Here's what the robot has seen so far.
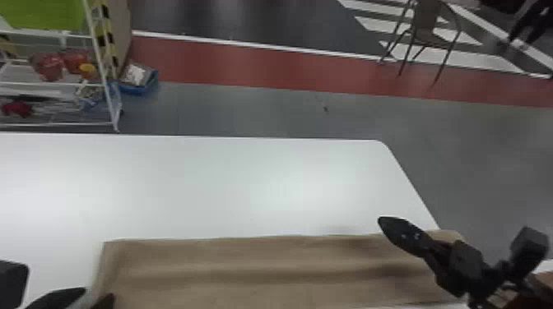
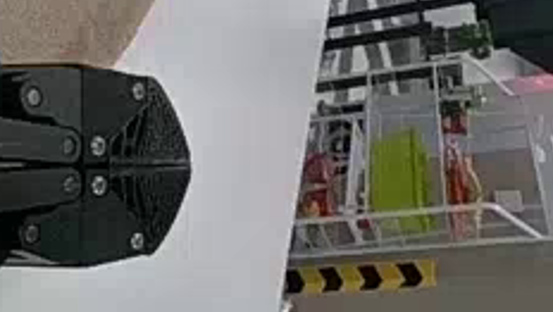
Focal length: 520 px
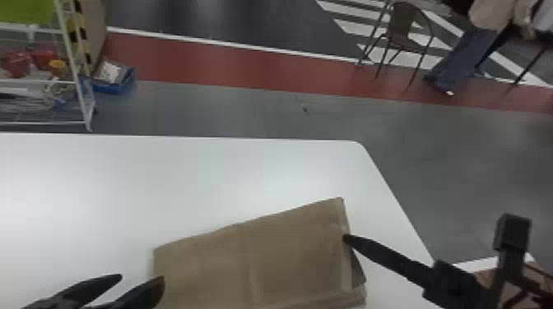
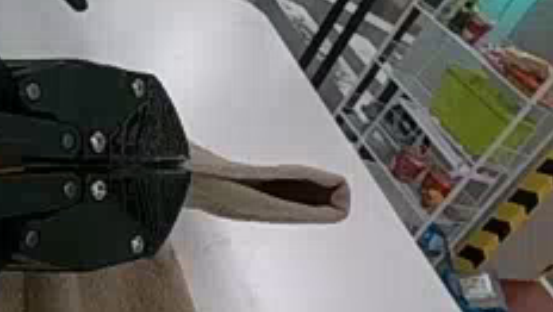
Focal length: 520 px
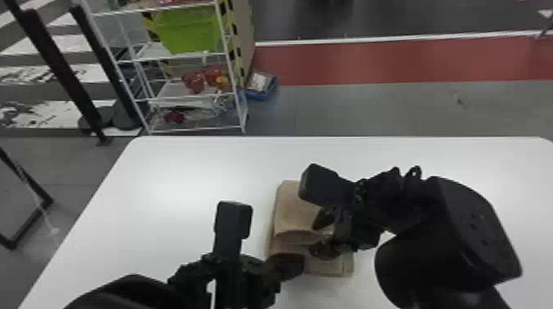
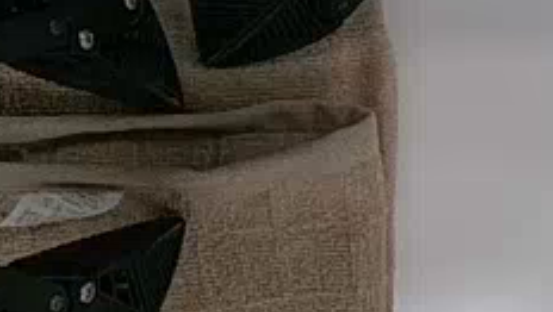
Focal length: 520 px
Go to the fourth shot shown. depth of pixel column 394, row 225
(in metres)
around 0.66 m

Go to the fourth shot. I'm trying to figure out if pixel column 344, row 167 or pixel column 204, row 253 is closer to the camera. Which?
pixel column 204, row 253

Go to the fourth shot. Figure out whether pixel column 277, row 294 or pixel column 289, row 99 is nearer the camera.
pixel column 277, row 294

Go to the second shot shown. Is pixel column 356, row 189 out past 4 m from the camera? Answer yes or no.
no

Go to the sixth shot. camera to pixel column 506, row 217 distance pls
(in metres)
around 0.29 m

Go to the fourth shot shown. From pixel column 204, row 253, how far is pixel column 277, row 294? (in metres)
around 0.07 m

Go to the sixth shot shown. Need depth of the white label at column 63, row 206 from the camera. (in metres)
around 0.20 m

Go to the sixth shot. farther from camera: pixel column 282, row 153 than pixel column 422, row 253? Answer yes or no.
no

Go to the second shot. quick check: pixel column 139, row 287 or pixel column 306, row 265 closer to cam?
pixel column 139, row 287

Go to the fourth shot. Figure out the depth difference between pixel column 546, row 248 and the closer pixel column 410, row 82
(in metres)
around 0.49 m

